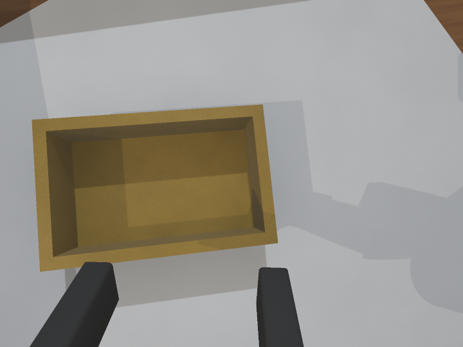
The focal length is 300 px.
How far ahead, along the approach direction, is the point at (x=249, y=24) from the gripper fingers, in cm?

14.8 cm

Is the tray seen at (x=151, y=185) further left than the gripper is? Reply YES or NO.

YES

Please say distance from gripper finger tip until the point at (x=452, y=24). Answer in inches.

10.2 in

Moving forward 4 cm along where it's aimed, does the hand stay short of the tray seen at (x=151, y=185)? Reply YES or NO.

YES

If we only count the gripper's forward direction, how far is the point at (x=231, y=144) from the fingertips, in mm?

103 mm

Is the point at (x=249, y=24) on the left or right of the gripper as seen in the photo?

Right

